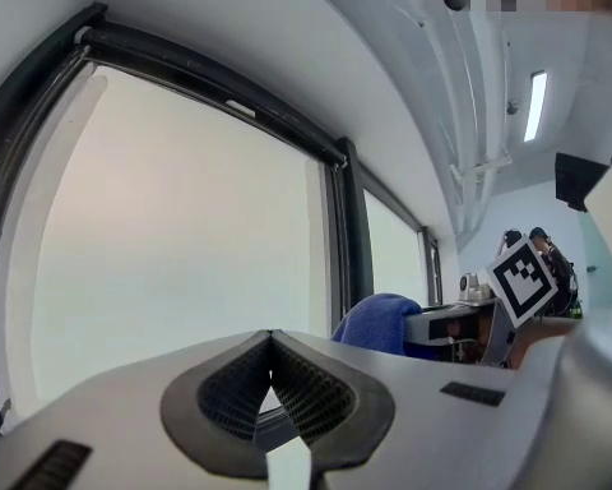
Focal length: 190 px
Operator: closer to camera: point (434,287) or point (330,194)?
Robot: point (330,194)
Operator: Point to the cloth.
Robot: (379,323)
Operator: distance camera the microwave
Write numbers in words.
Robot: microwave not visible
